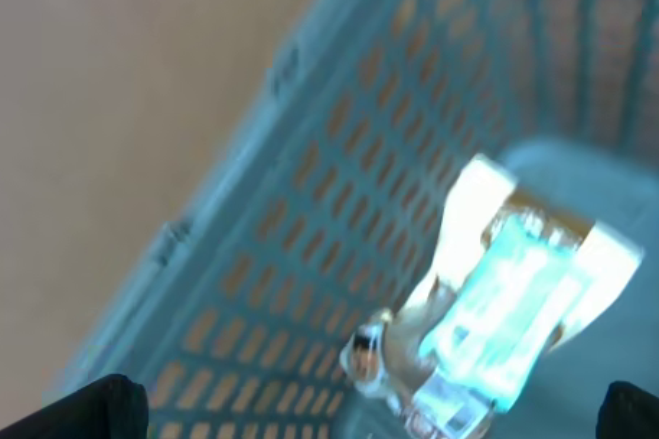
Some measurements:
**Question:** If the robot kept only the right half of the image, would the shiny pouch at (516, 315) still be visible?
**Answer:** Yes

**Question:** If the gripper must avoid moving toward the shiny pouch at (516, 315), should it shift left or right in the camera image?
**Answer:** Left

